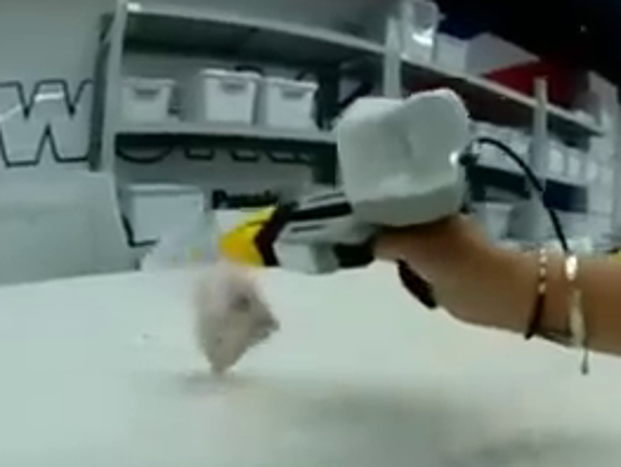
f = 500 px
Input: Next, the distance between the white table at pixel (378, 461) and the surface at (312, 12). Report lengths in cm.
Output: 365.1 centimetres.
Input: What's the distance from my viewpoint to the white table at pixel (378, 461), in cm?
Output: 27.0 centimetres.
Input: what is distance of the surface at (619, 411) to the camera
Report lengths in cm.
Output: 32.4 centimetres.
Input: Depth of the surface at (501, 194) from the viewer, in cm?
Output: 426.6 centimetres.
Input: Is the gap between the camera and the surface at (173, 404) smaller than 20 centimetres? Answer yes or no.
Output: No.
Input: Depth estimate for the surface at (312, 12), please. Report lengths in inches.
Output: 136.1 inches.
